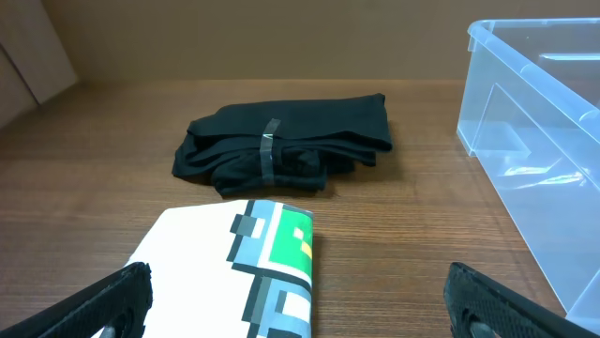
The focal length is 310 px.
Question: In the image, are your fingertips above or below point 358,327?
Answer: The fingertips appear above point 358,327 in the image.

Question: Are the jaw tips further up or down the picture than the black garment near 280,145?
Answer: In the picture, the jaw tips appear further down.

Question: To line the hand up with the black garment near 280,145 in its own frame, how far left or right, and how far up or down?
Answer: The sideways and vertical offset from the gripper's axis to the black garment near 280,145 is 0.022 m left and 0.049 m down.

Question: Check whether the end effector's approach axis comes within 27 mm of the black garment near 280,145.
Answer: No.

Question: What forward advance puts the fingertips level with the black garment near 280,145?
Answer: In the pointing direction, the distance still to close between the jaws and the black garment near 280,145 is 0.235 m.

